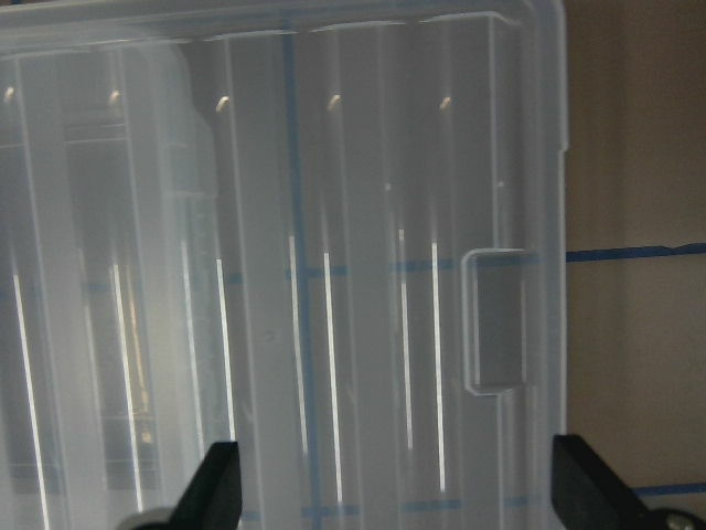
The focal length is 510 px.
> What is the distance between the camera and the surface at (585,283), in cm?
47.5 centimeters
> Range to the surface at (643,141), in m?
0.460 meters
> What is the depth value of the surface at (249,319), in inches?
18.9 inches
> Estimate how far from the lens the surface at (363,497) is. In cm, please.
50.0 centimeters
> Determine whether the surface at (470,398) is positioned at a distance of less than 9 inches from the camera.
no
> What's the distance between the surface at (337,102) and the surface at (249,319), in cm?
21.4 centimeters
